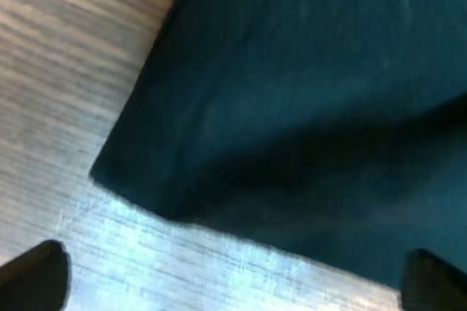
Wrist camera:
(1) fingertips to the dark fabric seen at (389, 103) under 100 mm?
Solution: Yes.
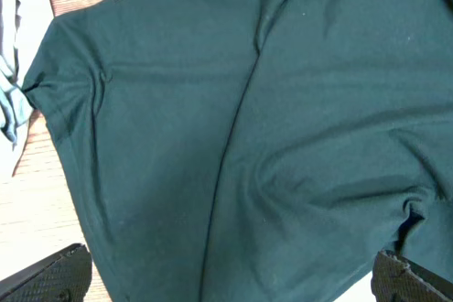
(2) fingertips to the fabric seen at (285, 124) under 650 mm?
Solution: Yes.
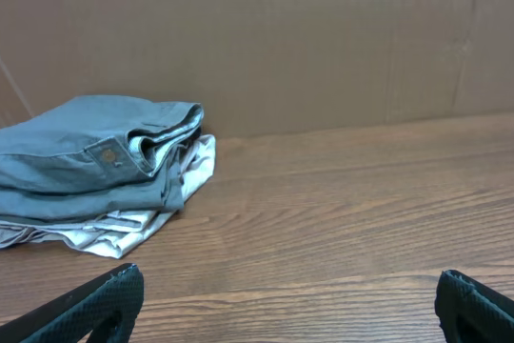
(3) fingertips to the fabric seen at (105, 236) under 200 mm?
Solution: No.
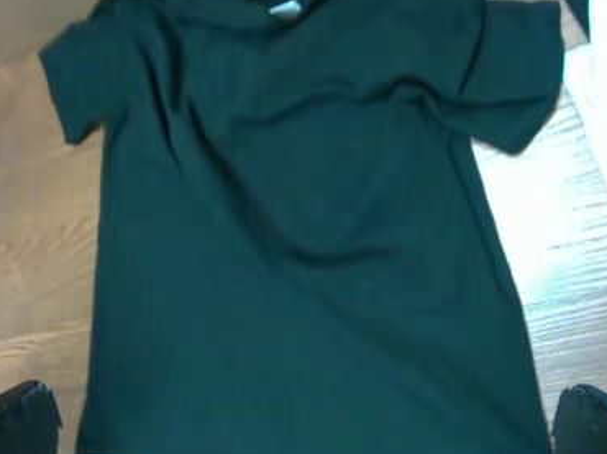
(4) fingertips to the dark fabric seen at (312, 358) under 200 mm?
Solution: No.
